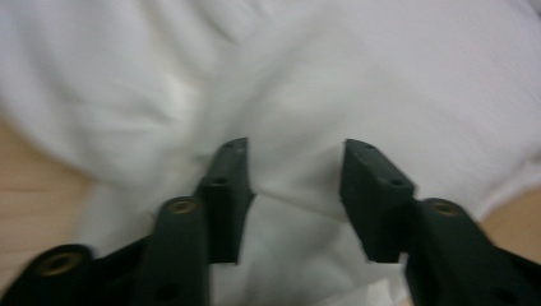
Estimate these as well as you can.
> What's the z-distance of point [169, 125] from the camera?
I'd say 14 centimeters.
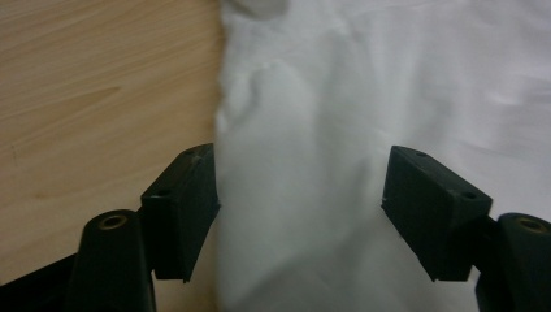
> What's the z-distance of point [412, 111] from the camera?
I'd say 17 centimeters.
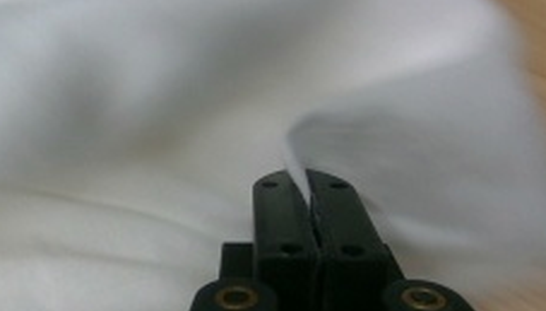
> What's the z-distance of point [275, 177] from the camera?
I'd say 13 centimeters.
